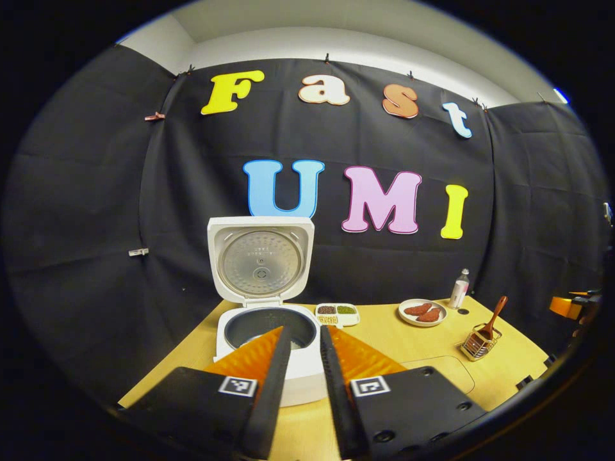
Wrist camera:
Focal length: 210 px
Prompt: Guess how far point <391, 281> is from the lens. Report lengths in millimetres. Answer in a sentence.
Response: Relative to the camera, point <391, 281> sits at a depth of 839 mm.

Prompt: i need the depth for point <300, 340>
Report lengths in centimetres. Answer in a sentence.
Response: In camera coordinates, point <300, 340> has a depth of 41.5 cm.

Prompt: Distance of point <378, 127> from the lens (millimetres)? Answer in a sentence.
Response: In this image, the depth of point <378, 127> is roughly 764 mm.

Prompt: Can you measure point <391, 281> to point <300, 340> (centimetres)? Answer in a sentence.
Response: The 3D distance between point <391, 281> and point <300, 340> comes to 58.0 cm.

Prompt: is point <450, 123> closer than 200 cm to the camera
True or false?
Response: True.

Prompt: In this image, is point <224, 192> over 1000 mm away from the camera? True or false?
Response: False.

